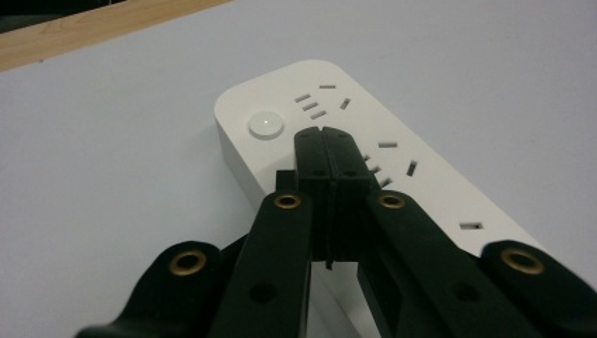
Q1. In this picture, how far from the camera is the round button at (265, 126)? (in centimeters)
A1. From the lens, the round button at (265, 126) is about 12.9cm away.

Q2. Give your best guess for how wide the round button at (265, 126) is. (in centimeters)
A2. A grasp on the round button at (265, 126) requires a jaw opening of about 1.4cm.

